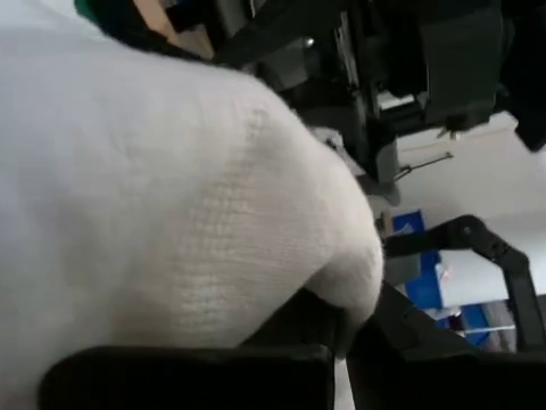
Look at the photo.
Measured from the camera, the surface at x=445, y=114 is 18.2 centimeters away.
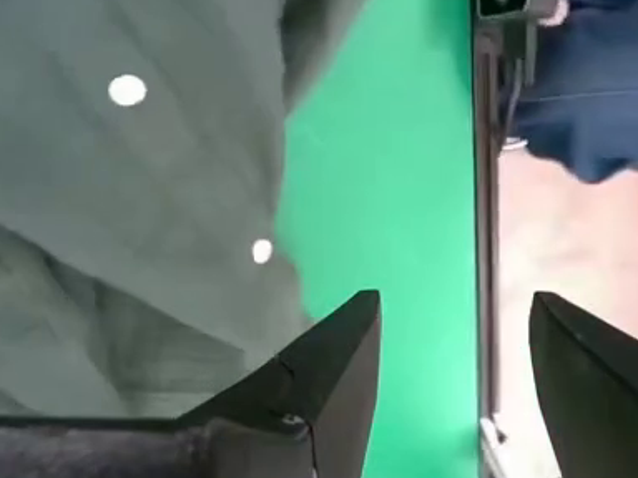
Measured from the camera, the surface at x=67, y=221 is 22.4 centimeters away.
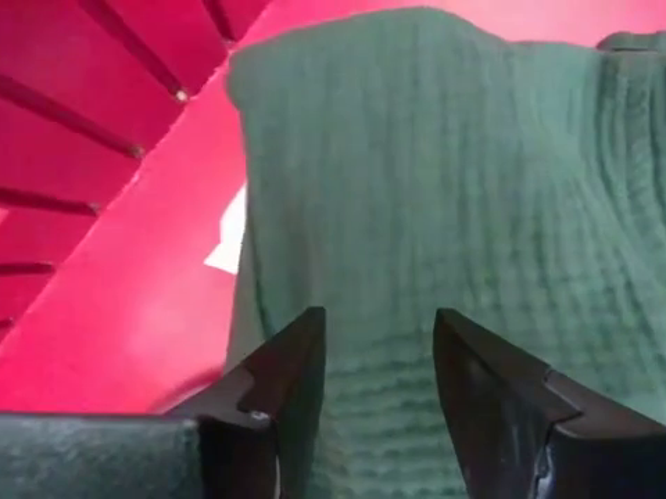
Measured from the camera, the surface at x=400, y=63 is 16.7 centimeters away.
